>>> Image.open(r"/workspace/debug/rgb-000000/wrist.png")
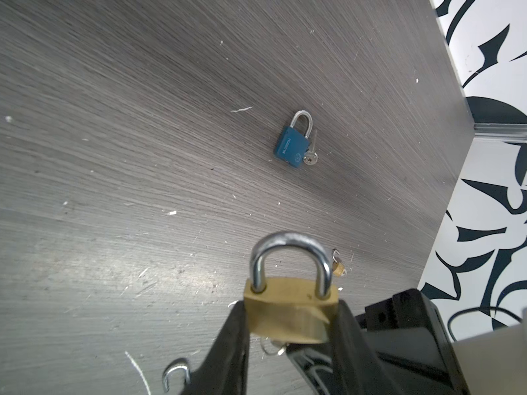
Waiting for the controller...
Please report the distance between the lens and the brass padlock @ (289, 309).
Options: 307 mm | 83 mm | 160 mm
83 mm
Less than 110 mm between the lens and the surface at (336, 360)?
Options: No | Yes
Yes
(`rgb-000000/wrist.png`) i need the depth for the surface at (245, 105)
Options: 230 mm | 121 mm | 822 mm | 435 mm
230 mm
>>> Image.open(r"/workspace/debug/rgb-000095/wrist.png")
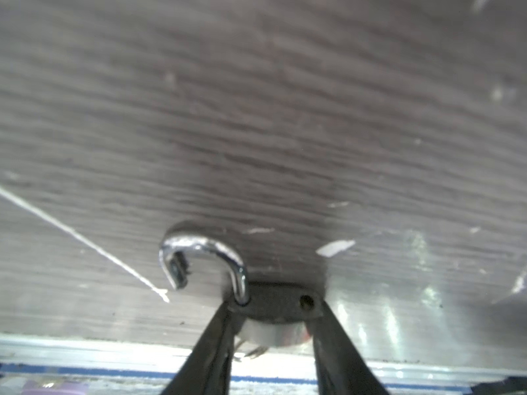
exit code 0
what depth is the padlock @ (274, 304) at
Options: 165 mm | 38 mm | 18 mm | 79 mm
79 mm
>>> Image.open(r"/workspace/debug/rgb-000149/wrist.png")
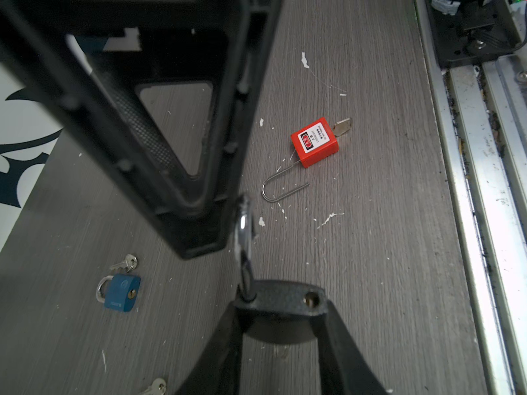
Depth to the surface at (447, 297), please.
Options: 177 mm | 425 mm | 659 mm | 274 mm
177 mm
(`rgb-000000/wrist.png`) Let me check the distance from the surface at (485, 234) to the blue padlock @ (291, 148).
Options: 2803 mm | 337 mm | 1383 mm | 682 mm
682 mm
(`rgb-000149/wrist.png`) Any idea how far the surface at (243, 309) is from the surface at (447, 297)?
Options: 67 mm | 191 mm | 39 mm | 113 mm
191 mm
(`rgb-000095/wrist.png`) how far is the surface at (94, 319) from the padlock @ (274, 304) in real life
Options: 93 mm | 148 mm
93 mm
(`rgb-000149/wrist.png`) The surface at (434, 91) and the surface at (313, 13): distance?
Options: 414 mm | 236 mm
236 mm
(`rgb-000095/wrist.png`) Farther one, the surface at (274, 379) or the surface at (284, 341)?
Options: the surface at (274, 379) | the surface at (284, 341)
the surface at (274, 379)
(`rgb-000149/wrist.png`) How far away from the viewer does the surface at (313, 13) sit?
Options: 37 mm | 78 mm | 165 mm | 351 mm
351 mm
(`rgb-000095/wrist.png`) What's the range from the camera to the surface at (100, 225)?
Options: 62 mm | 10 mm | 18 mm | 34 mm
62 mm
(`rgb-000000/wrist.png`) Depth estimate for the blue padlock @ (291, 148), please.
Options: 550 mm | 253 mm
253 mm
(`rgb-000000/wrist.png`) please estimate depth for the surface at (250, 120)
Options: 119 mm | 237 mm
237 mm
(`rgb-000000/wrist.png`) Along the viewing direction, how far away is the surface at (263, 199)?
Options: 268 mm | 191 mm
268 mm
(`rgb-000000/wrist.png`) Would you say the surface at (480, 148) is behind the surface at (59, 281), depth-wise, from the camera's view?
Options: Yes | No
Yes
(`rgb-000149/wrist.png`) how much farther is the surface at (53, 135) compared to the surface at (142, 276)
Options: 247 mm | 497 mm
247 mm
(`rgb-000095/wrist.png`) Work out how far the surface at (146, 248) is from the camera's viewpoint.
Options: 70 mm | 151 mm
70 mm
